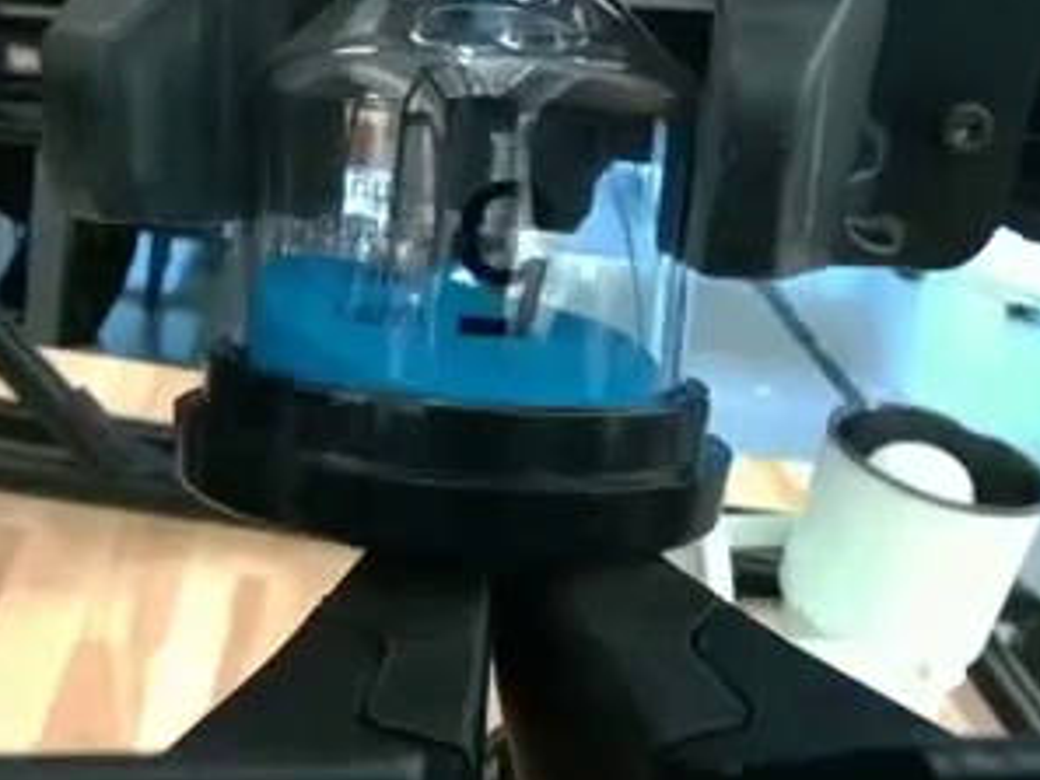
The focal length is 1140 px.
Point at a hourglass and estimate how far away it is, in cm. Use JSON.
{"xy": [449, 355], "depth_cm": 8.6}
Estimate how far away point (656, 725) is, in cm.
6.2
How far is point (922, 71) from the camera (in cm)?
12.0
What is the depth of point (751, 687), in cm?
6.4
